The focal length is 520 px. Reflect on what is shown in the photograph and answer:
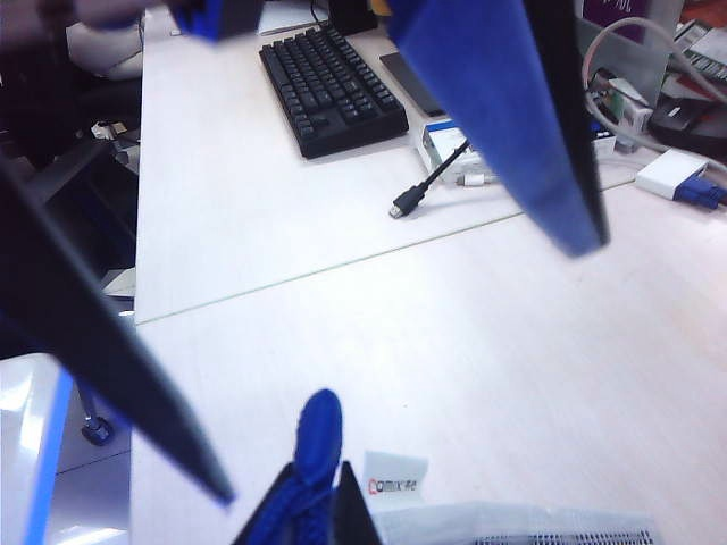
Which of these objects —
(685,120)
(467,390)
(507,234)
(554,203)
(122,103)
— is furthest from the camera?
(122,103)

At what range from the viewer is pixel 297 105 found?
26.49 inches

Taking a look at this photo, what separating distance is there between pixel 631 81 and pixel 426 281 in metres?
0.39

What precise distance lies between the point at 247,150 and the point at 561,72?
61.3cm

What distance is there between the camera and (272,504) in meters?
0.08

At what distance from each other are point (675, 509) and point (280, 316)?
0.30m

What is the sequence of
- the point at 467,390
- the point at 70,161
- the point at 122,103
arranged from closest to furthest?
the point at 467,390, the point at 70,161, the point at 122,103

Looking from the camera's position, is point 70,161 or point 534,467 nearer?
point 534,467

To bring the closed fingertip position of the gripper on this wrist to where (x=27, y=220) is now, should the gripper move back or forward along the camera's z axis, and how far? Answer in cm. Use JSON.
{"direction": "back", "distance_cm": 2.4}

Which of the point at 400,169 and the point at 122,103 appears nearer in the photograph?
the point at 400,169

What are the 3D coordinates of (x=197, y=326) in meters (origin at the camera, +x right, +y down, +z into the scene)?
(-0.147, 0.047, 0.439)

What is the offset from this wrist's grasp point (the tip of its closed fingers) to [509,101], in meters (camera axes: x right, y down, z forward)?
(0.036, -0.070, 0.006)

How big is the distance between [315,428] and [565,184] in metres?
0.06

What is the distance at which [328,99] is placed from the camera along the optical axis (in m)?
0.66

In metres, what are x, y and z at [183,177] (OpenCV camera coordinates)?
(-0.228, -0.114, 0.632)

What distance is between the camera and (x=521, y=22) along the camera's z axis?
94mm

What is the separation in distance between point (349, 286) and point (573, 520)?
24.5 centimetres

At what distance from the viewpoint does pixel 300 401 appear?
1.216 ft

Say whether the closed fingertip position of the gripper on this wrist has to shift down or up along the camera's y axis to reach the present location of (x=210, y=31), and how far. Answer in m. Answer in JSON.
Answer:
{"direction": "up", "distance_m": 0.088}

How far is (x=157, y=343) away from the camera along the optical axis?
0.43 meters

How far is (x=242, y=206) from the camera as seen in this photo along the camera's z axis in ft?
1.87

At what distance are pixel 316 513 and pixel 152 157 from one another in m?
0.69

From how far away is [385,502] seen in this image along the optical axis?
12.05 inches

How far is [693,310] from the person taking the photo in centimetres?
39.3

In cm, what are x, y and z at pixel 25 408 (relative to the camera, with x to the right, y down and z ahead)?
(-26.6, 10.6, 40.0)

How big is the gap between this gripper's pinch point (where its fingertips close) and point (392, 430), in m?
0.26

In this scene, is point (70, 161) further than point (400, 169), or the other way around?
point (70, 161)
